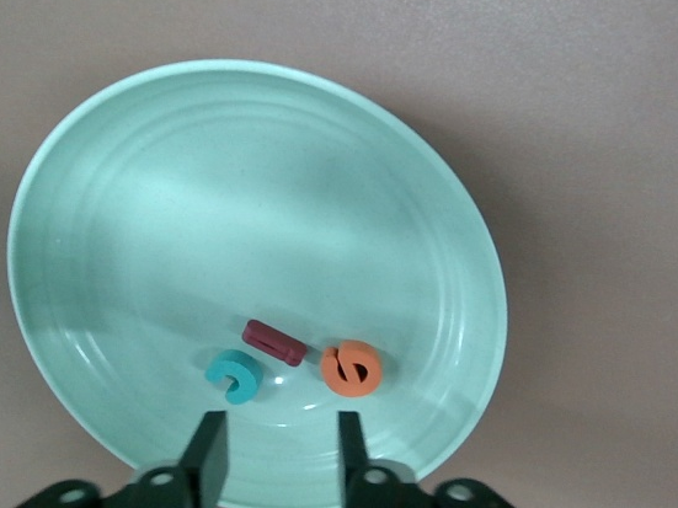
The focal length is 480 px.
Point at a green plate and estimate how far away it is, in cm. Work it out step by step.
Location: (97, 203)
Edge pixels: (21, 184), (494, 387)
Apparent size = sqrt((494 - 21)^2 + (387 - 184)^2) = 515 px
True size ≈ 19.3 cm
Depth = focal length * true size / apparent size = 480 * 19.3 / 515 = 18.0 cm
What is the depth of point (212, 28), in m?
0.172
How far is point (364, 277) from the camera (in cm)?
19.4
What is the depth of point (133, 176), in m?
0.191
